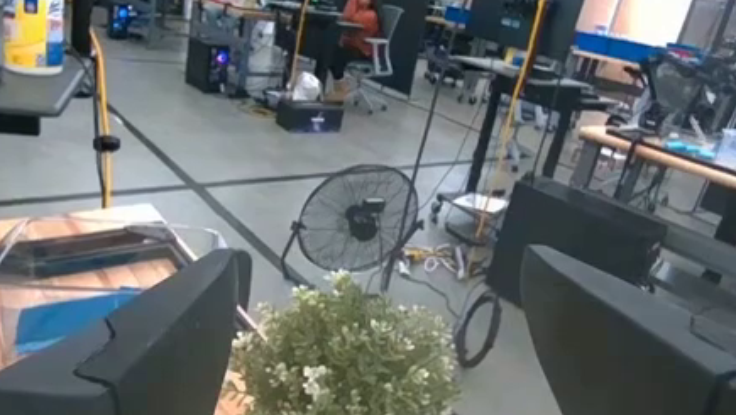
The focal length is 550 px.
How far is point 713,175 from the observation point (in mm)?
2132

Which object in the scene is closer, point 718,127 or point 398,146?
point 718,127

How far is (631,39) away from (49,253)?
524.9cm

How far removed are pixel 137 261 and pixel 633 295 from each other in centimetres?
79.2

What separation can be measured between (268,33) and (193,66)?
80.4 cm

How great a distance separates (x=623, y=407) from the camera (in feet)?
0.261

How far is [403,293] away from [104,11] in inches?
193.49

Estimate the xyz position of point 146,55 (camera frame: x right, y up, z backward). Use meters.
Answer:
(-2.459, 1.687, -5.810)

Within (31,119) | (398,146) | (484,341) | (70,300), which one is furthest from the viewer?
(398,146)

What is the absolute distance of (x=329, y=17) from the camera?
4596mm

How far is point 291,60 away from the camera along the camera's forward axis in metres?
4.767

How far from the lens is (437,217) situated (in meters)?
3.292

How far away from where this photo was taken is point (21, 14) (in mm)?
978

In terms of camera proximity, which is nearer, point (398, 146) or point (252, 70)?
point (398, 146)

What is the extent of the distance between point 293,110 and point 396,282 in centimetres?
226.0

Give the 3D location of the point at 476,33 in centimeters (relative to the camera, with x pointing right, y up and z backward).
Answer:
(59.6, 96.8, -301.9)

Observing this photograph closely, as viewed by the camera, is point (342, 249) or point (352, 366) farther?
point (342, 249)

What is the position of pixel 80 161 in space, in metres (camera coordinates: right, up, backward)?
(-1.708, 0.270, -3.117)

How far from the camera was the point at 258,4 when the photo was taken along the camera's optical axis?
5.039 metres

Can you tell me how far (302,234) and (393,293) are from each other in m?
0.529

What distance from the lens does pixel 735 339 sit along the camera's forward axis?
7.1 cm

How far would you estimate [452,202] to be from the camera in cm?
323.2

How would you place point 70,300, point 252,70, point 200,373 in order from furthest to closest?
point 252,70 > point 70,300 > point 200,373
